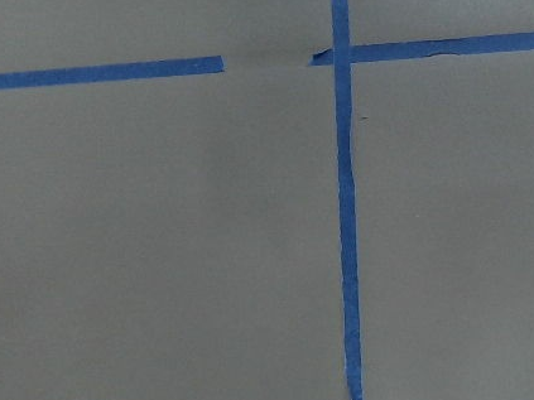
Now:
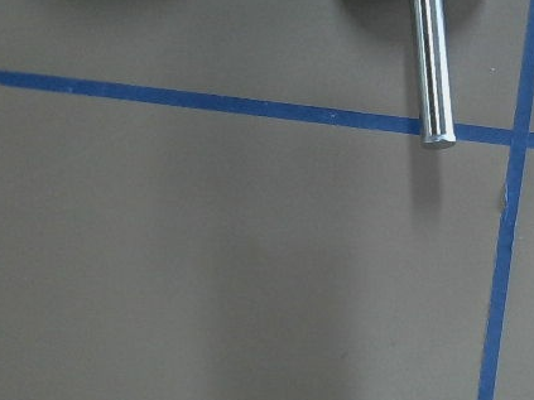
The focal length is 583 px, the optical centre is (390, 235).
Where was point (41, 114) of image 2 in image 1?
[503, 78]
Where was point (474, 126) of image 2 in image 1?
out of view
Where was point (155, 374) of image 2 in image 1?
out of view
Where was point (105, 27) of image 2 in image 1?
out of view
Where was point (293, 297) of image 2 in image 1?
out of view
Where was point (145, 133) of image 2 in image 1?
out of view
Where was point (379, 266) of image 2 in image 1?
out of view
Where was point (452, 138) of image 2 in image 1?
out of view
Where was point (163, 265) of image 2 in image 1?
out of view
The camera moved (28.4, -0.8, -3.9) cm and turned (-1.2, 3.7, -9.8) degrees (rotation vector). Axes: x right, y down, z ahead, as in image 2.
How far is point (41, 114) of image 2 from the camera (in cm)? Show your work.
Same point in image 1: (503, 78)
Lens distortion: small
With the camera's turn undone = (503, 78) rotated by (1.2, -3.7, 9.8) degrees = (491, 85)
Disparity in x = 491 - 41 = 450 px
Pixels from centre = 491 - 390 = 101 px
Depth = (focal length * move right - pixels from centre * move ahead) / disparity = (583 * 28.4 - 101 * (-3.9)) / 450 = (16557.2 - (-393.9)) / 450 = 16951.1 / 450 = 37.7 cm
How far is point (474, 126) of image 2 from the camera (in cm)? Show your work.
Same point in image 1: out of view, so can't triangulate
Depth by eye ~ 36.7 cm
